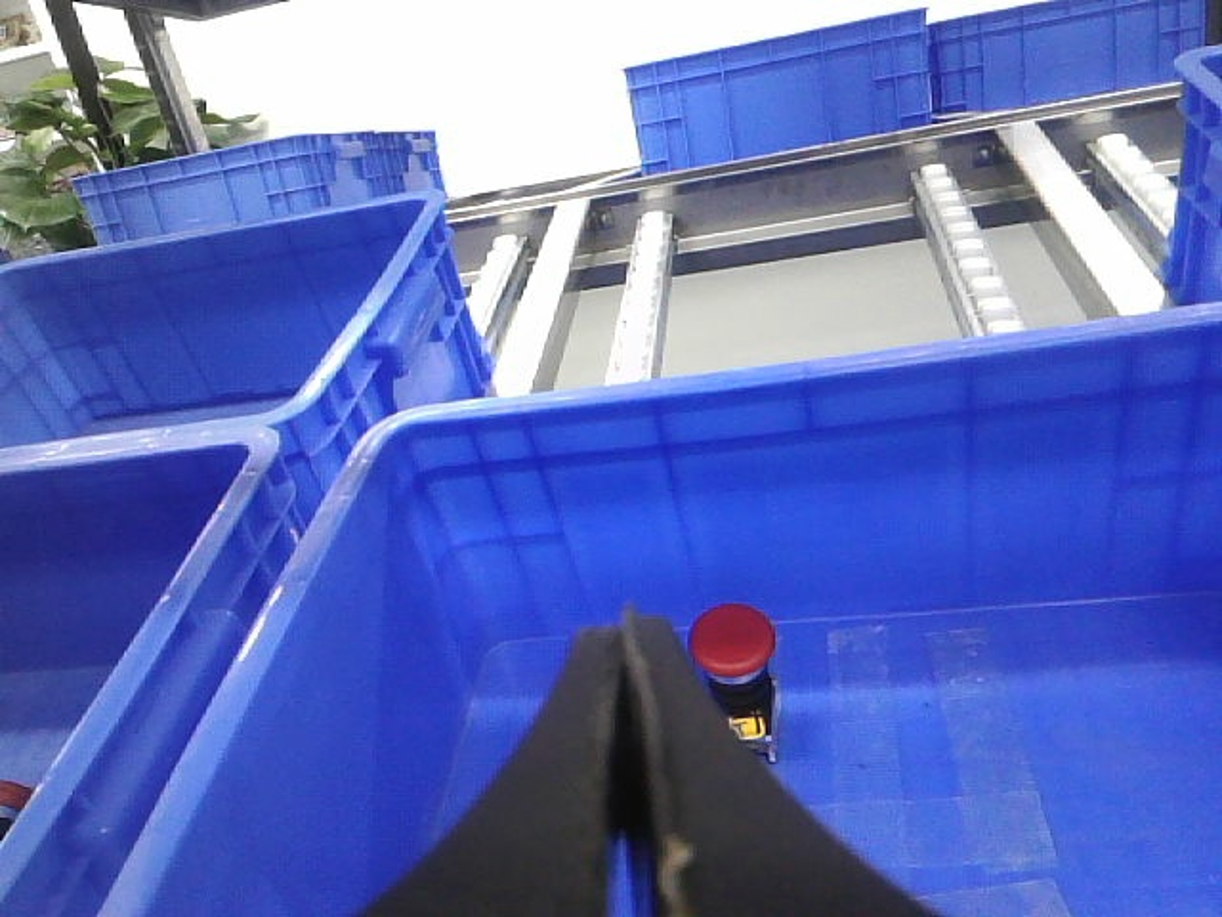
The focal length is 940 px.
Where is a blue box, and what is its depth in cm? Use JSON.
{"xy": [287, 176], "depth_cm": 153.3}
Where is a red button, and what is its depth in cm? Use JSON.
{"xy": [732, 640], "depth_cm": 42.0}
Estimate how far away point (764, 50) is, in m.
1.364
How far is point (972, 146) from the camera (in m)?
1.013
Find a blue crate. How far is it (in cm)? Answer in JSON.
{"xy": [842, 81], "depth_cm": 136.1}
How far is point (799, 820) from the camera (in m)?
0.073
